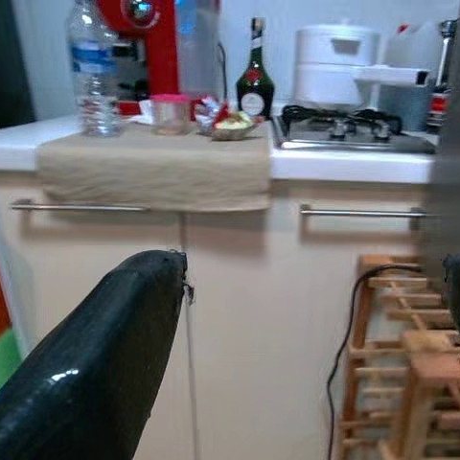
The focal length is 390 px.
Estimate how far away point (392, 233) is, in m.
0.64
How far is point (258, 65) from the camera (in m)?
0.95
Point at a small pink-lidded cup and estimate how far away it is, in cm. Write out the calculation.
Pixel: (170, 107)
Edge pixels: (153, 114), (190, 114)
Apparent span = 190 − 153 = 37 px
Physical span ≈ 6.2 cm
Depth = focal length × physical span ÷ apparent span = 390 × 6.2 ÷ 37 = 65.4 cm
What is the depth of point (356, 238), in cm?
63.5
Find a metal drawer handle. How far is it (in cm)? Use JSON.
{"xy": [21, 205], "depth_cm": 56.5}
